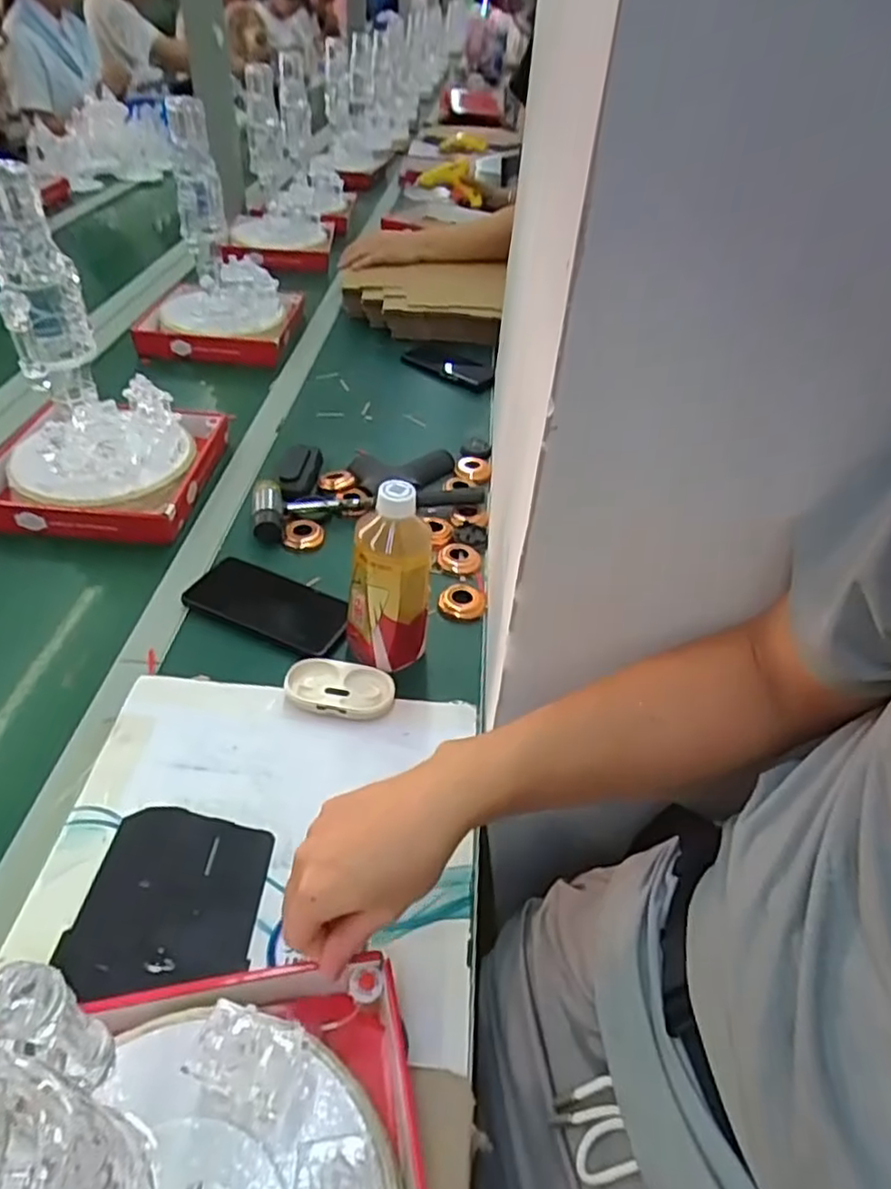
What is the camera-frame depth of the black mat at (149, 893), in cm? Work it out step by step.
Edge pixels: (61, 937), (252, 935)
Physical size parallel to the image plane ≈ 13.5 cm
Size in pixels = √((252 - 61)² + (937 - 935)²) = 191 px
Focal length ≈ 680 px
Depth = focal length × physical size / size in pixels = 680 × 13.5 / 191 = 48.1 cm
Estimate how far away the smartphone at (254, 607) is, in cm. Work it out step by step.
Edge pixels: (197, 580), (341, 640)
Physical size parallel to the image plane ≈ 15.7 cm
Size in pixels = √((341 - 197)² + (640 - 580)²) = 156 px
Depth = focal length × physical size / size in pixels = 680 × 15.7 / 156 = 68.4 cm
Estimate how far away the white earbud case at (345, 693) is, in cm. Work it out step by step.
Edge pixels: (284, 681), (394, 700)
Physical size parallel to the image plane ≈ 10.0 cm
Size in pixels = √((394 - 284)² + (700 - 681)²) = 112 px
Depth = focal length × physical size / size in pixels = 680 × 10.0 / 112 = 60.7 cm
